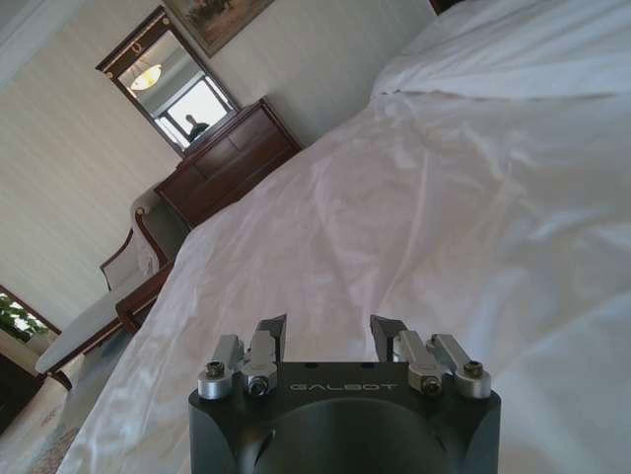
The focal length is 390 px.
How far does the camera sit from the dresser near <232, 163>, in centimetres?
306.3 centimetres.
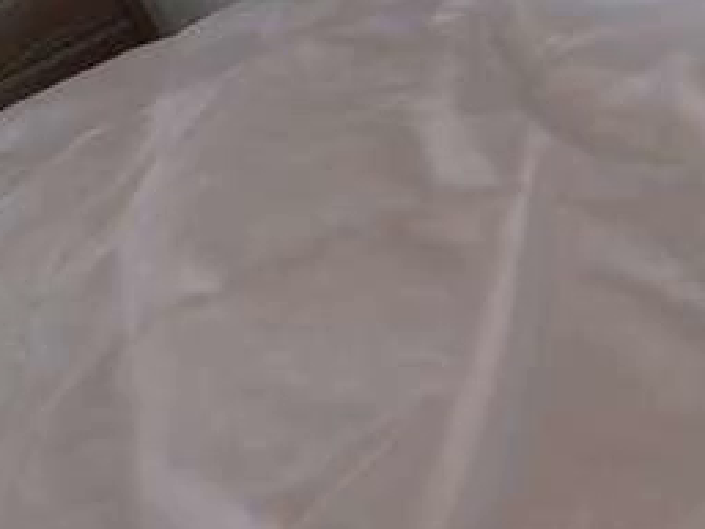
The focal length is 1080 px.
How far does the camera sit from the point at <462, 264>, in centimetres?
49.4 centimetres.
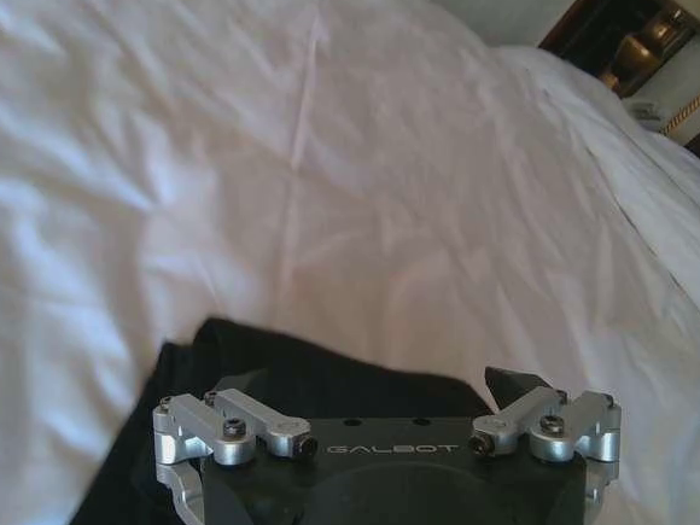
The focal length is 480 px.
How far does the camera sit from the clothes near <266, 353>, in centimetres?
30.2 centimetres.
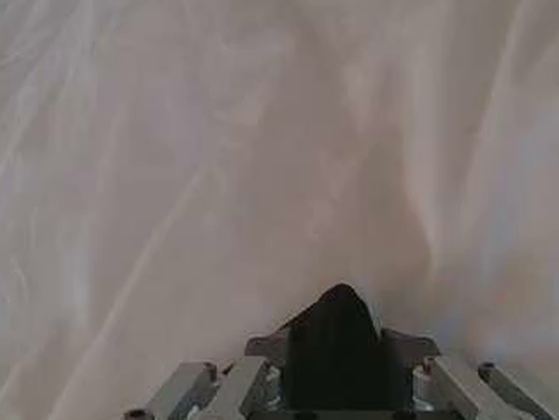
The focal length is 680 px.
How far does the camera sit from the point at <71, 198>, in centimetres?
41.0 centimetres.
